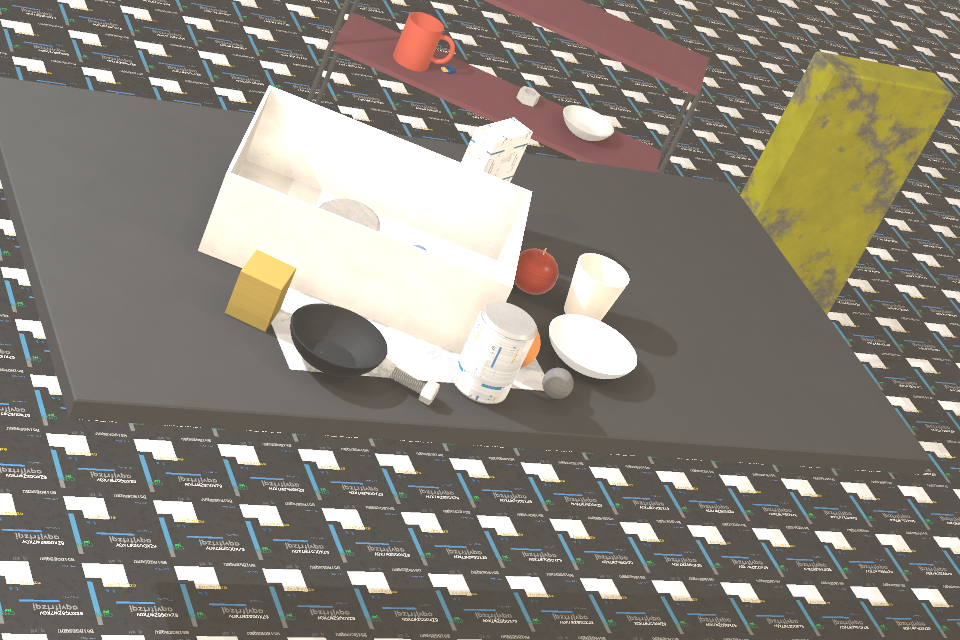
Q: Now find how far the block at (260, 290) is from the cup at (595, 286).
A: roughly 0.50 metres
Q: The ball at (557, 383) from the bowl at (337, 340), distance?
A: roughly 0.29 metres
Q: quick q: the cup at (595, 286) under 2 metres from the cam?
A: no
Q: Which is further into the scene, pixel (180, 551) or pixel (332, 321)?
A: pixel (180, 551)
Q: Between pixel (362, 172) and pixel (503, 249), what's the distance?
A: roughly 0.22 metres
